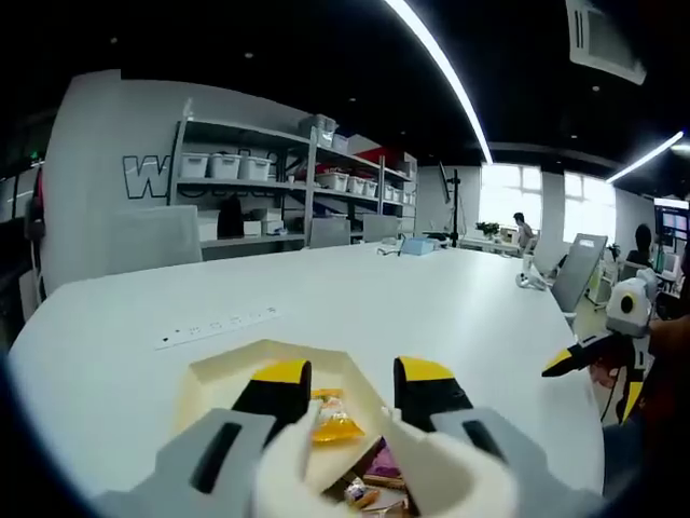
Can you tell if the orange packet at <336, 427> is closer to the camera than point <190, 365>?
Yes
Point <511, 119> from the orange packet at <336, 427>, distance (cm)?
445.5 centimetres
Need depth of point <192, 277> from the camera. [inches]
23.9 inches
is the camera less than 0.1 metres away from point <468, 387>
No
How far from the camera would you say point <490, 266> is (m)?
1.033 metres
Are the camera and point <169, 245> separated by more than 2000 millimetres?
No
